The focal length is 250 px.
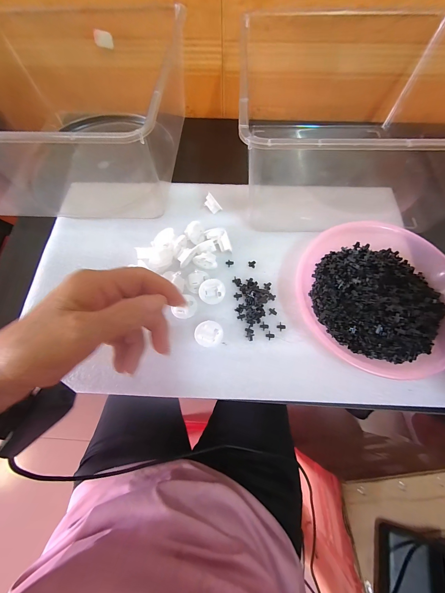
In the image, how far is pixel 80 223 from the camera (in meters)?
0.365

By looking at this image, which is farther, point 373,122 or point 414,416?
point 414,416

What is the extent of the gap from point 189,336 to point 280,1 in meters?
0.496

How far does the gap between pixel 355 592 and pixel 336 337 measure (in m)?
0.501

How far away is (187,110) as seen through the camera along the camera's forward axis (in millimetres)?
491

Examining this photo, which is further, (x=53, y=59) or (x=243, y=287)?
(x=53, y=59)

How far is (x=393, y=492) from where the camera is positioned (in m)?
0.464

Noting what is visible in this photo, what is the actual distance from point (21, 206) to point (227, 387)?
42.4cm

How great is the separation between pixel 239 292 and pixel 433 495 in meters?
0.550

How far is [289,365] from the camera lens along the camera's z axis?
29.0 cm

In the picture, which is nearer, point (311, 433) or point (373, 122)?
point (373, 122)

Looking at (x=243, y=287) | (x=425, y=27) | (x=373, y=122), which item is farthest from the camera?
(x=373, y=122)

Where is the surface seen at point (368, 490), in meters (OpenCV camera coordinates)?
(0.275, 0.366, 0.471)

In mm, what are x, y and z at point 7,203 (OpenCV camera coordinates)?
(-334, -144, 389)

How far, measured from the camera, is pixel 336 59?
0.421m

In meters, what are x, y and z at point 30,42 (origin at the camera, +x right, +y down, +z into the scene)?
(-0.316, -0.419, 0.412)

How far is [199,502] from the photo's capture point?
1.024ft

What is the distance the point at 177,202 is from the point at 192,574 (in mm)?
443

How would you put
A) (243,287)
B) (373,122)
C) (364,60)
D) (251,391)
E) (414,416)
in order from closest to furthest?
(251,391), (243,287), (364,60), (373,122), (414,416)

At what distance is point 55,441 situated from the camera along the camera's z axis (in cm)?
62.5

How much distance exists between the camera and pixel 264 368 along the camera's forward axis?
0.294m

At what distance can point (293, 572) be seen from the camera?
308 mm

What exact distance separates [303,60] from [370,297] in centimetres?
42.3
